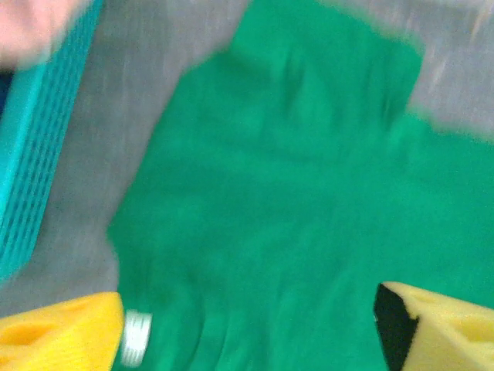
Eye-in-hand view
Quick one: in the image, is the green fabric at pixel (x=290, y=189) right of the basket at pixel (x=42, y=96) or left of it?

right

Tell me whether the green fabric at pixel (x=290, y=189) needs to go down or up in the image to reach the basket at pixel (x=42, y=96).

up

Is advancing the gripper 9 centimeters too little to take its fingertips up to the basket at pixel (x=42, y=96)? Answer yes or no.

yes

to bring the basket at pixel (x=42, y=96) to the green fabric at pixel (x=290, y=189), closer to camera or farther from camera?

farther

